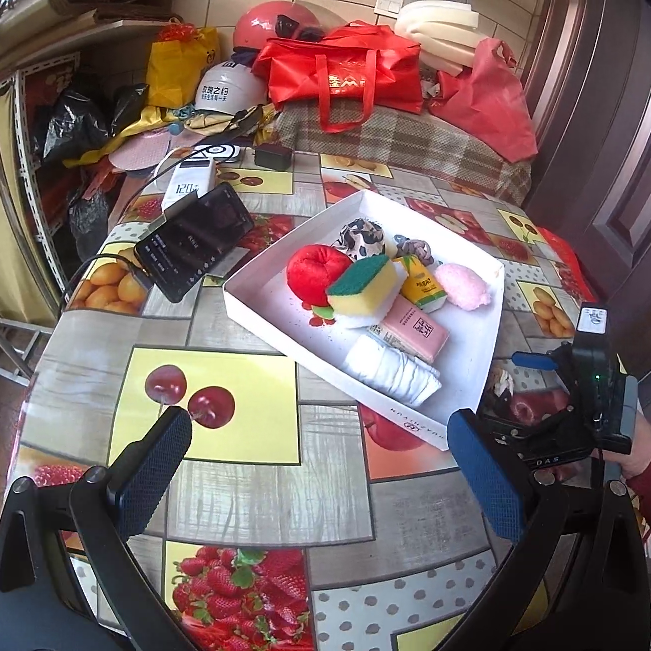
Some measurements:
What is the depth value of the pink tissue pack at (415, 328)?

293 millimetres.

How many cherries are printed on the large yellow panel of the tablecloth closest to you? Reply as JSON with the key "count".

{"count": 2}

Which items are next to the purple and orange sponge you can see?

The sponge is green and yellow, not purple and orange.

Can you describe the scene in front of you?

A shallow white tray holding a sponge, a yellow packet, a pink package, a rolled white cloth and a few soft items sits on a table with a fruit-patterned cloth. A black phone lies to the left of the tray, and another gripper is at the right. Bags and helmets are piled up at the back.

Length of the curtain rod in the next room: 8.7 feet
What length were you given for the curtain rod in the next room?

The curtain rod in the next room is 8.7 feet long.

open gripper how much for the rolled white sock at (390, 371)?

39 millimetres.

